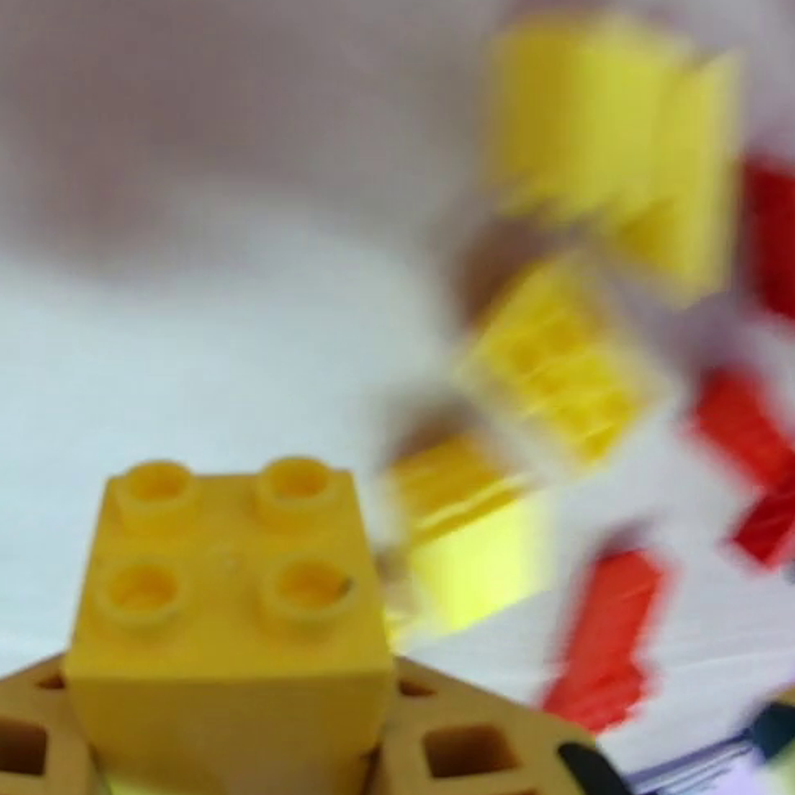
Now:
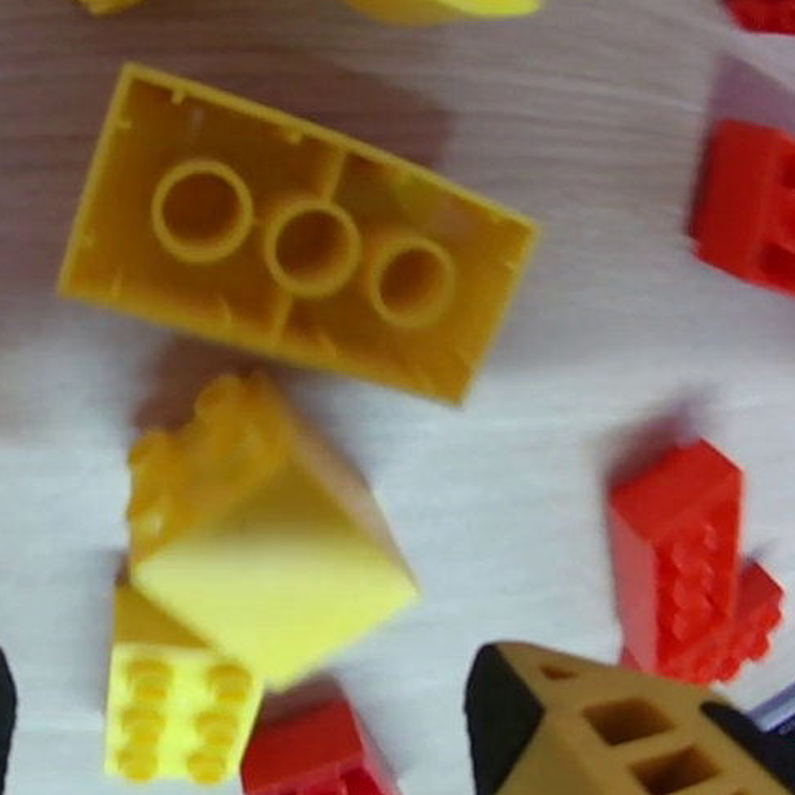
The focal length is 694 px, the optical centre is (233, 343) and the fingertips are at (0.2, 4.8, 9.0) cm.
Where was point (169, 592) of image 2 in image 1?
[448, 554]
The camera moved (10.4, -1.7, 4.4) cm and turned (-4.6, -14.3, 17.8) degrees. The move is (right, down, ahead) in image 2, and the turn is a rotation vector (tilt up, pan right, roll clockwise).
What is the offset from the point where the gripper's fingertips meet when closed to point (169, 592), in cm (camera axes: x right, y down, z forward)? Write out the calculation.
In image 1: (448, 554)
Lens distortion: small
Corrected for the turn = (448, 554) rotated by (4.6, 14.3, -17.8) degrees = (704, 406)
Shift in x = 704 − 169 = 535 px
Pixels from centre = 704 − 233 = 471 px
Depth = (focal length × move right − pixels from centre × move ahead) ÷ shift = (694 × 10.4 − 471 × 4.4) ÷ 535 = (7217.6 − 2072.4) ÷ 535 = 5145.2 ÷ 535 = 9.6 cm
Right of the camera ≈ -0.9 cm
Down from the camera ≈ 3.7 cm
Offset = (right, down, depth) − fingertips = (-0.9, 3.7, 9.6) − (0.2, 4.8, 9.0) = (-1.1, -1.1, 0.6) cm
Would the fingertips close on that exact spot? maybe
